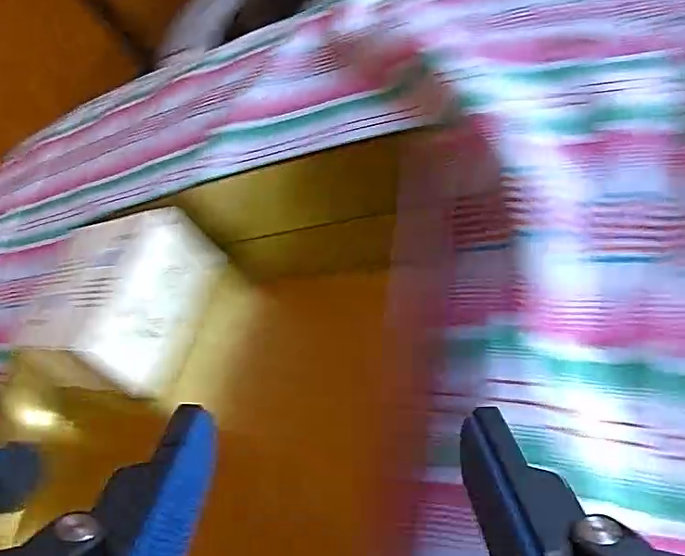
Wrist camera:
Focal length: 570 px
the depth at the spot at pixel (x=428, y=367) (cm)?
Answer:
Approx. 23.6 centimetres.
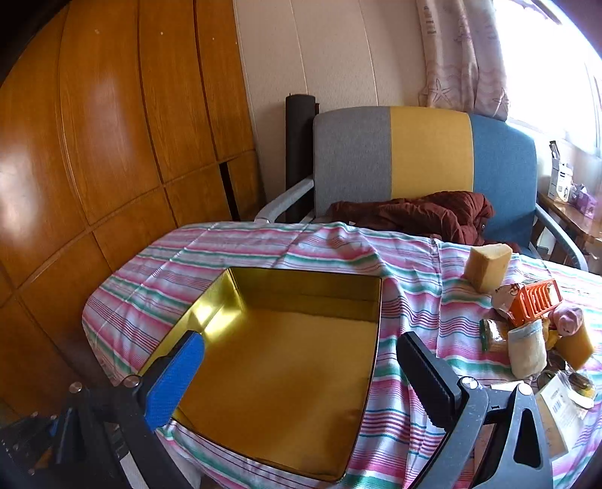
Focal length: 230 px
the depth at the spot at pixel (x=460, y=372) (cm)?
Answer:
Approx. 21.5 centimetres.
